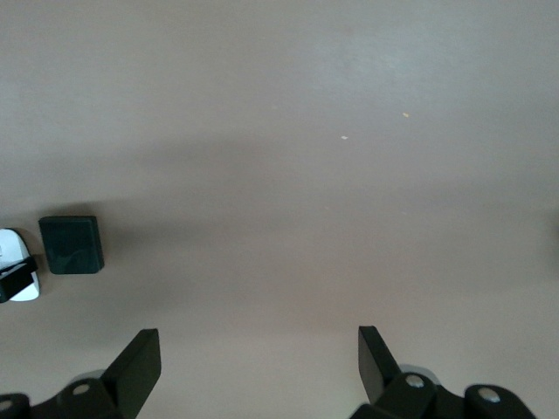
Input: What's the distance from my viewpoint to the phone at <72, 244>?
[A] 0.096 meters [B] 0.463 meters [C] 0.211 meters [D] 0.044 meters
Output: B
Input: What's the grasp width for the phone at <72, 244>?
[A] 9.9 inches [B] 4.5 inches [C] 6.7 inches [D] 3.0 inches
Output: D
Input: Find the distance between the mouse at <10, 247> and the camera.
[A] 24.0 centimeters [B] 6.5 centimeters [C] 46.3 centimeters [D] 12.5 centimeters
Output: C
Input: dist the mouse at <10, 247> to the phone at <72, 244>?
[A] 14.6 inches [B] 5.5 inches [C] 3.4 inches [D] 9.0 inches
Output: C
